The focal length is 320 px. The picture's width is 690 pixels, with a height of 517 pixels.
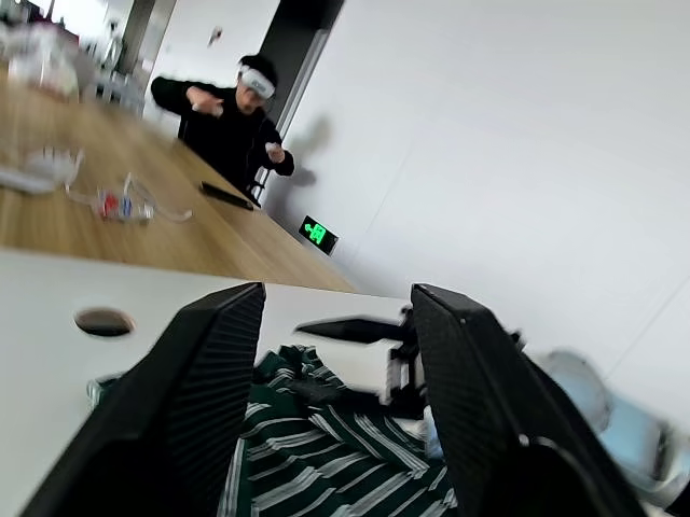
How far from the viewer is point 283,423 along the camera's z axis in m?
0.310

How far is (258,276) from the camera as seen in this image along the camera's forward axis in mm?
610

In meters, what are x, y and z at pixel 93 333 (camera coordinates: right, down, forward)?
(-0.241, 0.054, 0.310)

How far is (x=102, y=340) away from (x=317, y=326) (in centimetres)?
22.5

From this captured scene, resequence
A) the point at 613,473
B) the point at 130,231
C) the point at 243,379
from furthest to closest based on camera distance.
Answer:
1. the point at 130,231
2. the point at 243,379
3. the point at 613,473

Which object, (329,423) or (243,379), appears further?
(329,423)

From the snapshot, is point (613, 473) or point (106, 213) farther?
point (106, 213)

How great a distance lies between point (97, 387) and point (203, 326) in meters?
0.270

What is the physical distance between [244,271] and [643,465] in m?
0.567

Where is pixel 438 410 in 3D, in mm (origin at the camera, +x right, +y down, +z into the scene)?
(22, 32, 78)

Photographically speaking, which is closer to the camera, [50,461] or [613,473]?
[613,473]

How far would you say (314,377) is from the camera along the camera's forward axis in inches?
15.67

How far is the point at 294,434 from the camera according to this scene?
0.305 m

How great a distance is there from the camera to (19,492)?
0.180 meters

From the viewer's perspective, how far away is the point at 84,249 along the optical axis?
0.432m

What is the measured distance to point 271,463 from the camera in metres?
0.267

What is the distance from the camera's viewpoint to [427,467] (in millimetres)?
339

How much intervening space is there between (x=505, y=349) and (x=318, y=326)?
0.573ft

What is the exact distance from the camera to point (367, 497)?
0.279 meters

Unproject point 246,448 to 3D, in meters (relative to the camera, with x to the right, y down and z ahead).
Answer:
(-0.083, 0.142, 0.268)

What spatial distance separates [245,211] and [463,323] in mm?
981

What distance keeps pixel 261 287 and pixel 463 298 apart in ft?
0.190

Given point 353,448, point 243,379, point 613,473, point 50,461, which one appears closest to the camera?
point 613,473
